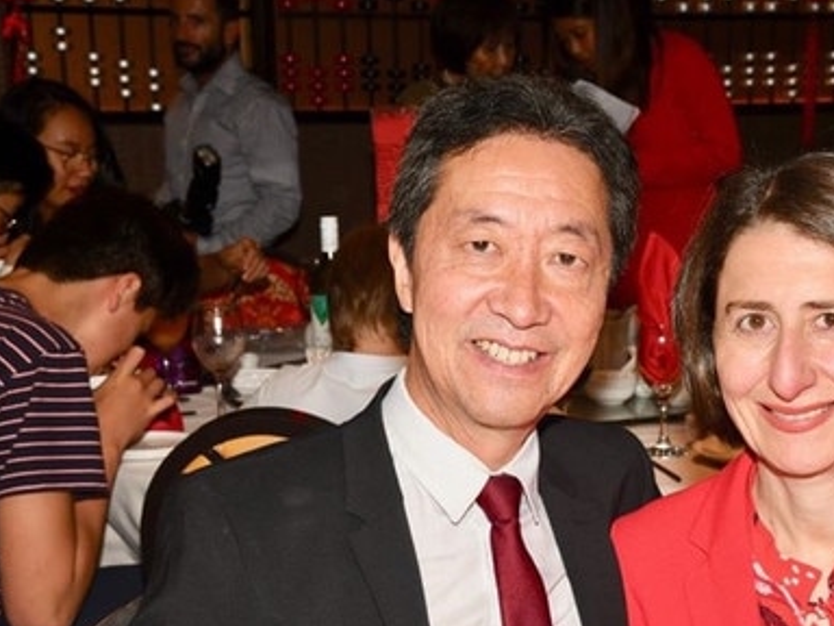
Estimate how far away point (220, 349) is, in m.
3.289
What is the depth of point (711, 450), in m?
2.883
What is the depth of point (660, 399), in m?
3.012
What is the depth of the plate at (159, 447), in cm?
295.5
